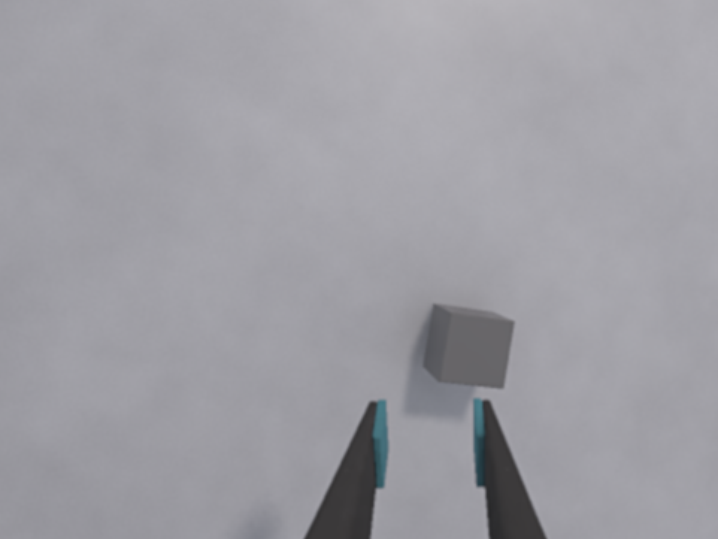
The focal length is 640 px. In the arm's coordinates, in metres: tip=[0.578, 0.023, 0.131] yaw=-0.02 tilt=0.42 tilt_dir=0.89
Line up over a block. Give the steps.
Block: pixel (467, 347)
Going straight down, the gripper lands at: (381, 360)
Gap right in the picture: about 0.028 m
Gap up in the picture: about 0.009 m
Picture right, in the arm's axes = (cos(yaw), sin(yaw)) = (cos(-0.02), sin(-0.02)) = (1.000, -0.020)
Picture up, in the arm's axes = (-sin(yaw), cos(yaw)) = (0.020, 1.000)
Move = gap right * picture right + gap up * picture up = 0.028 * (1.000, -0.020) + 0.009 * (0.020, 1.000) = (0.028, 0.008) m
New position = tip + move = (0.578, 0.023) + (0.028, 0.008) = (0.606, 0.031) m
Length of the move = sqrt(0.028^2 + 0.008^2) = 0.029 m
Already lined up (within 0.02 m)? 0.029 >= 0.02, so no
